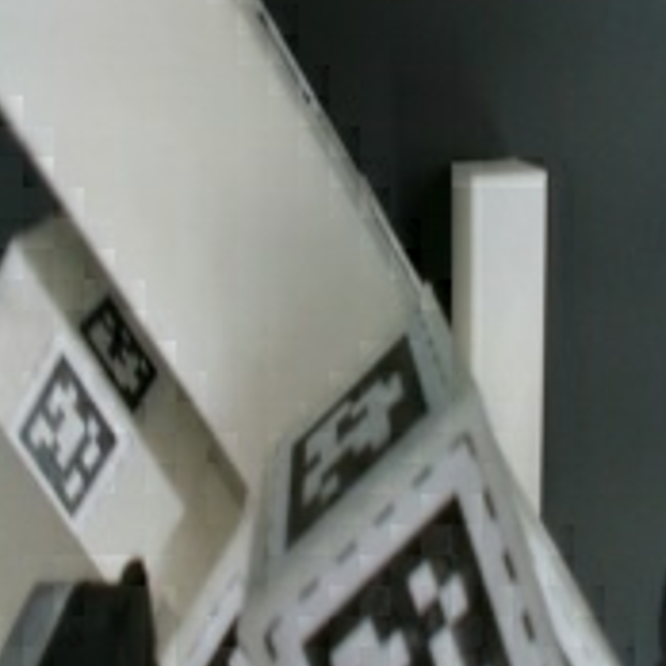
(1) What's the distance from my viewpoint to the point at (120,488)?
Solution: 17.4 cm
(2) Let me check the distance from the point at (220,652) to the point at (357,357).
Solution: 3.6 cm
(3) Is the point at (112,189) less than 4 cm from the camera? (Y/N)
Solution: N
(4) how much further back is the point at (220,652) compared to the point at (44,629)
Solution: 2.9 cm
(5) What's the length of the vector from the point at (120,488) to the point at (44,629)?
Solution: 10.3 cm
